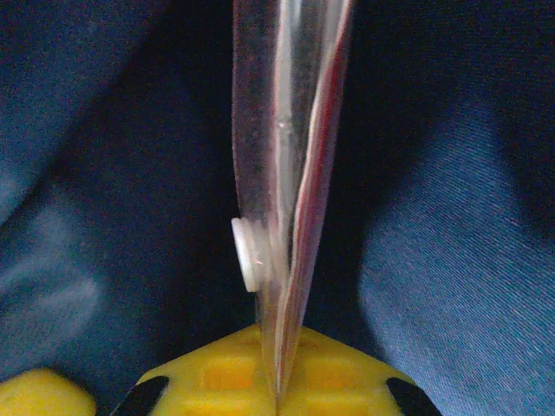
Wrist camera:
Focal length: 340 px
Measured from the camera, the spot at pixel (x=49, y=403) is six centimetres away.
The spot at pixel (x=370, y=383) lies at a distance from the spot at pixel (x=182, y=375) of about four centimetres.
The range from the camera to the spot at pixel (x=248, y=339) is eight centimetres.
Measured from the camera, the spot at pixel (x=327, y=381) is seven centimetres away.
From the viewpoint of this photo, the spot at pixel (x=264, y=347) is eight centimetres away.
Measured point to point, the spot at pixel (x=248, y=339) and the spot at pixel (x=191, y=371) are two centimetres apart.
